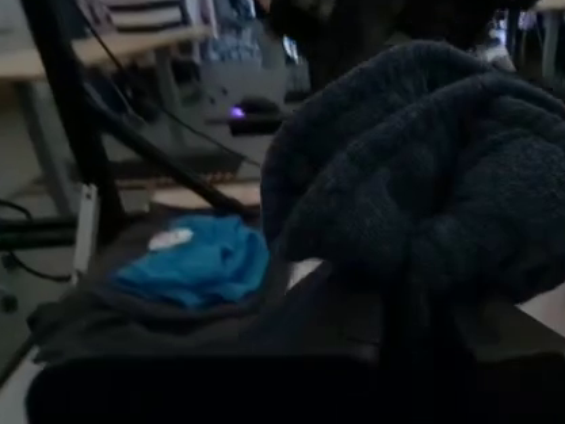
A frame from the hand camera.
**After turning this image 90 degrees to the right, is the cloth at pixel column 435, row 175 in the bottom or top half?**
bottom

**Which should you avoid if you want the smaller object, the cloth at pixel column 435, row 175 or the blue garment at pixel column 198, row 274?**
the blue garment

